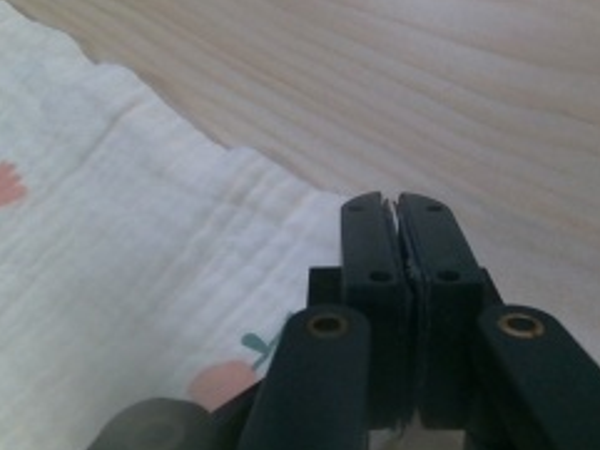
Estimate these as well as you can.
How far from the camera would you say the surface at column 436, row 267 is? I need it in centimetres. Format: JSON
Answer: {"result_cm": 7.8}
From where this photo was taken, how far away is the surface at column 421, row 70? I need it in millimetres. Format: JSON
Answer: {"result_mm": 152}
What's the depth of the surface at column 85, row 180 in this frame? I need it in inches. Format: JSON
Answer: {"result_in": 6.6}
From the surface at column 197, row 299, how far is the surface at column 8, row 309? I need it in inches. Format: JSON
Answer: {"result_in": 2.2}
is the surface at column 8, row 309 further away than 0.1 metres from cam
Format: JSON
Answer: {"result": true}
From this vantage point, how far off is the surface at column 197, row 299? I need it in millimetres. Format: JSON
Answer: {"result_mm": 137}
